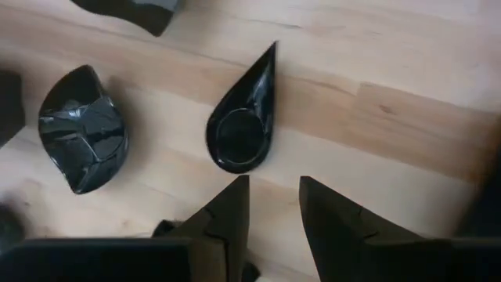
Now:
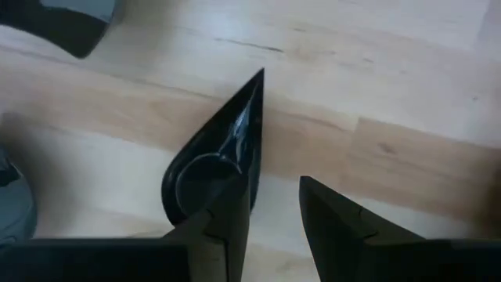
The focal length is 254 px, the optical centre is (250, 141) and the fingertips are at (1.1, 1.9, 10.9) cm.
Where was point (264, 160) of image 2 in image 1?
[278, 115]
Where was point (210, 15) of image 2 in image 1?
[246, 1]
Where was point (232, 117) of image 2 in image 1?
[253, 81]
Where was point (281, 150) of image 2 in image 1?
[294, 108]
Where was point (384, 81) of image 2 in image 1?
[387, 51]
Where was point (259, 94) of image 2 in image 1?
[273, 62]
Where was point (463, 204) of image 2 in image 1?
[456, 162]
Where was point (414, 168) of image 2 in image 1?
[410, 127]
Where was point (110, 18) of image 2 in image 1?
[175, 6]
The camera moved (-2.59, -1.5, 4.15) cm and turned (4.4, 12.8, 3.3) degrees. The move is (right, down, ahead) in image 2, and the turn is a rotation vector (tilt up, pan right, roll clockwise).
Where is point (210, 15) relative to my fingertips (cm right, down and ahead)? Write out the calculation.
Same point in image 1: (246, 1)
Lens distortion: small
Without the rotation = (246, 1) rotated by (-4.4, -12.8, -3.3) degrees = (182, 24)
Disparity in x = 182 - 210 = -28 px
Pixels from centre = 182 - 250 = -68 px
Depth = (focal length * move right - pixels from centre * move ahead) / disparity = (254 * (-2.59) - (-68) * 4.15) / (-28) = (-657.86 - (-282.2)) / (-28) = -375.66 / (-28) = 13.4 cm
Right of the camera = (x - centre x) * depth / focal length = (210 - 250) * 13.4 / 254 = -2.1 cm
Down from the camera = (y - centre y) * depth / focal length = (15 - 141) * 13.4 / 254 = -6.6 cm
From the fingertips = (right, down, depth) - fingertips = (-2.1, -6.6, 13.4) - (1.1, 1.9, 10.9) = (-3.2, -8.5, 2.5) cm
Between the fingers? no
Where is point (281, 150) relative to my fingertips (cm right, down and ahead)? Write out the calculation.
Same point in image 1: (294, 108)
Lens distortion: small
Without the rotation = (294, 108) rotated by (-4.4, -12.8, -3.3) degrees = (235, 127)
Disparity in x = 235 - 281 = -46 px
Pixels from centre = 235 - 250 = -15 px
Depth = (focal length * move right - pixels from centre * move ahead) / disparity = (254 * (-2.59) - (-15) * 4.15) / (-46) = (-657.86 - (-62.25)) / (-46) = -595.61 / (-46) = 12.9 cm
Right of the camera = (x - centre x) * depth / focal length = (281 - 250) * 12.9 / 254 = 1.6 cm
Down from the camera = (y - centre y) * depth / focal length = (150 - 141) * 12.9 / 254 = 0.5 cm
From the fingertips = (right, down, depth) - fingertips = (1.6, 0.5, 12.9) - (1.1, 1.9, 10.9) = (0.5, -1.4, 2.0) cm
Between the fingers? no
